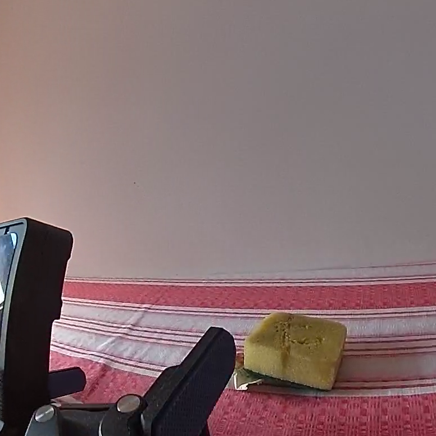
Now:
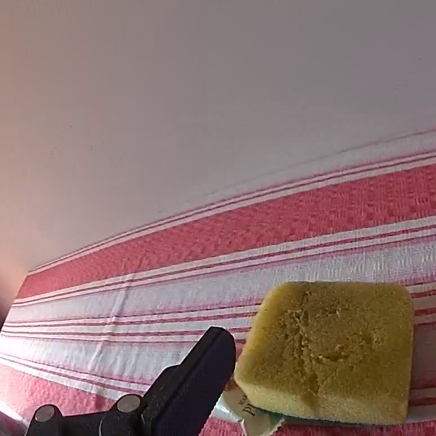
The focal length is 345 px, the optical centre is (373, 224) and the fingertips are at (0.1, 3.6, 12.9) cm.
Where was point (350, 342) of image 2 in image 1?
[310, 338]
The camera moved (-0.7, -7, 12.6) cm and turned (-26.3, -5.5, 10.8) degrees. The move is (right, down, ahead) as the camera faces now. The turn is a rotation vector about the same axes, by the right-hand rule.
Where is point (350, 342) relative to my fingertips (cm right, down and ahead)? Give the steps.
Same point in image 1: (310, 338)
Lens distortion: small
Without the rotation = (310, 338) rotated by (26.3, 5.5, -10.8) degrees = (353, 182)
Parallax in y = 182 - 342 = -160 px
Pixels from centre = 182 - 224 = -42 px
Depth = (focal length * move down - pixels from centre * move ahead) / parallax = (345 * (-7) - (-42) * 12.6) / (-160) = (-2415 - (-529.2)) / (-160) = -1885.8 / (-160) = 11.8 cm
Right of the camera ≈ -0.8 cm
Down from the camera ≈ 4.2 cm
Offset = (right, down, depth) - fingertips = (-0.8, 4.2, 11.8) - (0.1, 3.6, 12.9) = (-0.9, 0.6, -1.1) cm
If I closed now, would that point be between the fingertips? yes
